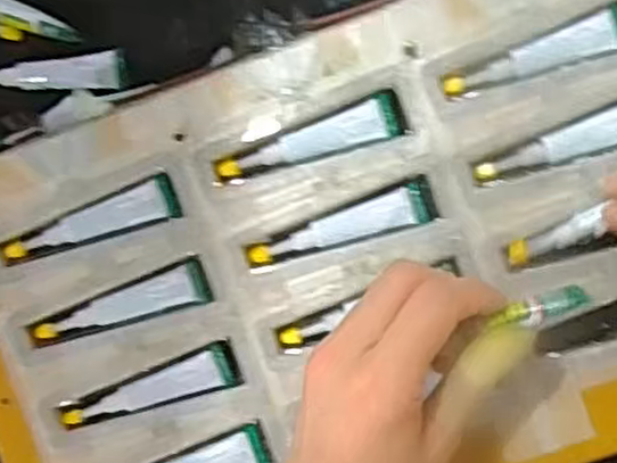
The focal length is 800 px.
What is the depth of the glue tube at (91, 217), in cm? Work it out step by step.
Opposite edges: (1, 260), (175, 192)
True size ≈ 8.9 cm
Size in pixels = √((175 − 1)² + (260 − 192)²) = 187 px
Distance from the camera = focal length × true size ÷ size in pixels = 800 × 8.9 ÷ 187 = 38.1 cm
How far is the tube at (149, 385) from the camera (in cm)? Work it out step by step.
Opposite edges: (57, 413), (236, 361)
True size ≈ 8.9 cm
Size in pixels = √((236 − 57)² + (413 − 361)²) = 186 px
Distance from the camera = focal length × true size ÷ size in pixels = 800 × 8.9 ÷ 186 = 38.3 cm
